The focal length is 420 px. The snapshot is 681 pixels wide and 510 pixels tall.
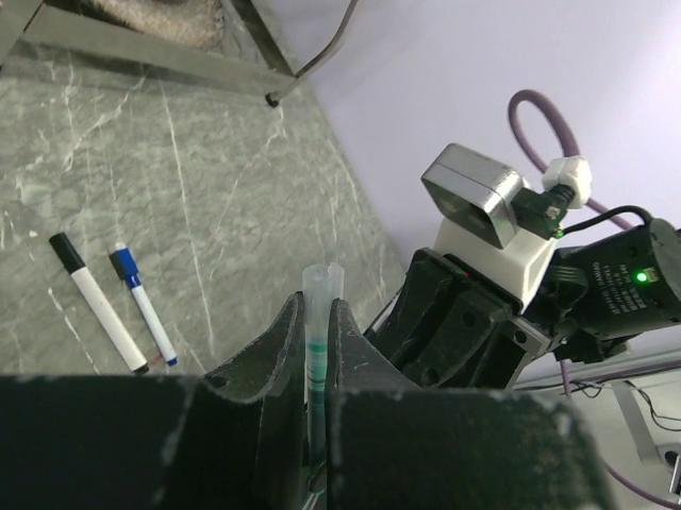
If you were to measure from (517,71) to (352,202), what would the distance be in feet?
1.16

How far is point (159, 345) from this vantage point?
340 mm

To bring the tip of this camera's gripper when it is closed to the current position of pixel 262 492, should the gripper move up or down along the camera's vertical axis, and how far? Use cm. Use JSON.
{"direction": "down", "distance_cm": 1.7}

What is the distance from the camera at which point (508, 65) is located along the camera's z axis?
2.278ft

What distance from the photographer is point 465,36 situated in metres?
0.71

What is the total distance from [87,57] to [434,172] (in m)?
0.38

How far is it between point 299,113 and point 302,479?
70.1 centimetres

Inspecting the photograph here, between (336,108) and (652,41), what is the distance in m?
0.52

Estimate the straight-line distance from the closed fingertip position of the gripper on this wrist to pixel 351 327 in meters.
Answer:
0.04

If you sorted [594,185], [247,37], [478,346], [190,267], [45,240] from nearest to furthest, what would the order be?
[478,346] < [45,240] < [190,267] < [247,37] < [594,185]

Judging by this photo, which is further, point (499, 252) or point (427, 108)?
point (427, 108)

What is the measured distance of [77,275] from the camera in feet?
1.00

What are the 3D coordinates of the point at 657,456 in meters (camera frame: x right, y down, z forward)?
(0.567, 0.355, 0.735)

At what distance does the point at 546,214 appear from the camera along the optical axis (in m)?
0.17

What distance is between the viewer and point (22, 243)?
29.0cm

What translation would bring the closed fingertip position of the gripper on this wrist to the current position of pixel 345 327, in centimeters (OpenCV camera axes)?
(0.8, 0.1, -3.8)

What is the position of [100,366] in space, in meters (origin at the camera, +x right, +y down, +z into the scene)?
(-0.175, 0.080, 0.303)

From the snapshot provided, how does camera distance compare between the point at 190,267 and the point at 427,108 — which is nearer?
the point at 190,267

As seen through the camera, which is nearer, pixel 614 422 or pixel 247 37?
pixel 247 37

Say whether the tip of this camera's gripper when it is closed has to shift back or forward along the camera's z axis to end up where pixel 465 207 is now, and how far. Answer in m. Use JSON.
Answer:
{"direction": "forward", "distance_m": 0.039}

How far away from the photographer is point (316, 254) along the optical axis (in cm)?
59.1

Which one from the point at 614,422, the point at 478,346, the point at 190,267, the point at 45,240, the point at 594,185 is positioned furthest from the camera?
the point at 614,422

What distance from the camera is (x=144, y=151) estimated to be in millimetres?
410

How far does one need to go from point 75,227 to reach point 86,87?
14.9cm

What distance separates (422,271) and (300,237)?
0.38 meters

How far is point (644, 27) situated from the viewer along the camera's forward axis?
23.98 inches

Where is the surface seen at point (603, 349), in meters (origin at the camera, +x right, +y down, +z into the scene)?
(0.182, 0.063, 0.284)
